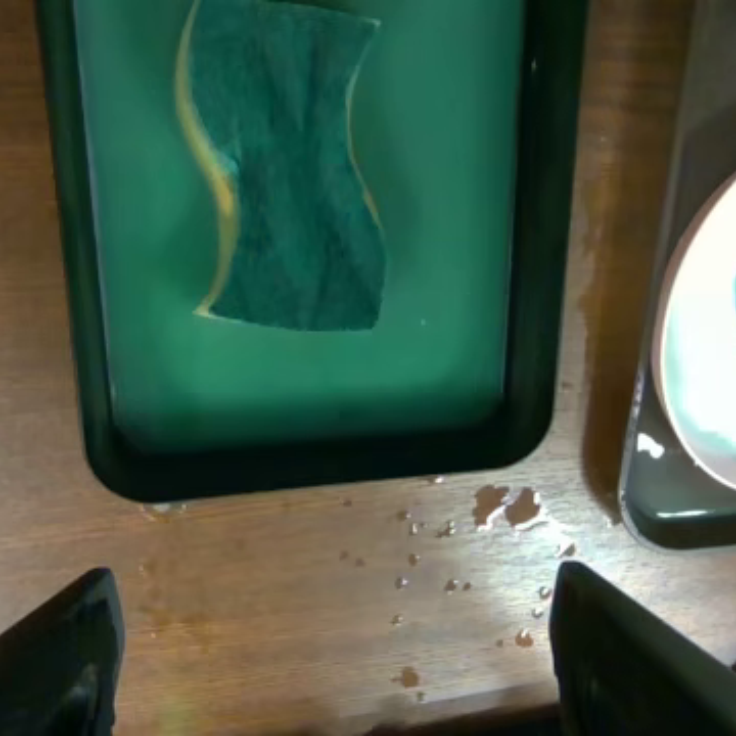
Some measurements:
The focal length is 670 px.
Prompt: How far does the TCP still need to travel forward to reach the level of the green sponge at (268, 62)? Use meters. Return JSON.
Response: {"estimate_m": 0.182}

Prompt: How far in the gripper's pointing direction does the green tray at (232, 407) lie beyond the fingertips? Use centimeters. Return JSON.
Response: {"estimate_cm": 18.0}

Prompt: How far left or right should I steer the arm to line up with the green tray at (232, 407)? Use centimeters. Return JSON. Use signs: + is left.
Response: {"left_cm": 4.7}

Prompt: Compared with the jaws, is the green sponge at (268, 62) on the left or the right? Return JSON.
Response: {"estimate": "left"}

